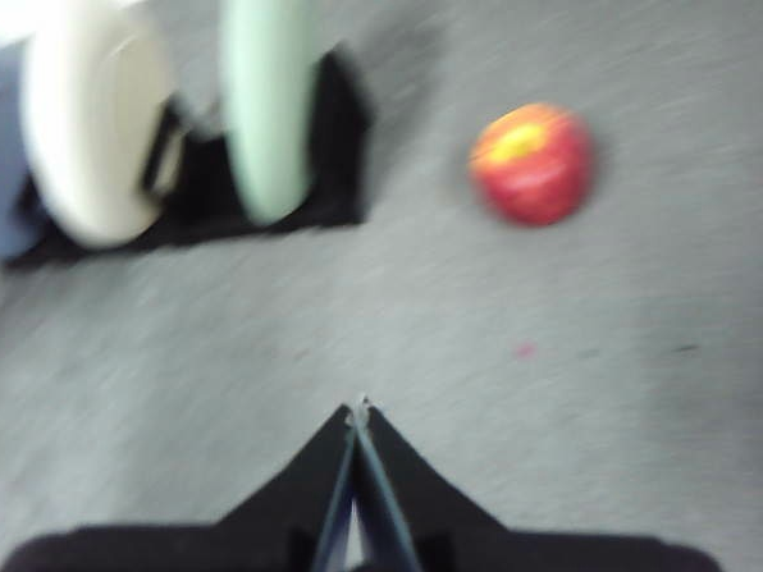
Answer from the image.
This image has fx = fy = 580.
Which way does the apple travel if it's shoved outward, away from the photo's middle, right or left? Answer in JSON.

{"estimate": "right"}

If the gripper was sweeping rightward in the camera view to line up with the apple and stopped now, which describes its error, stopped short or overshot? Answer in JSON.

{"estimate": "stopped short"}

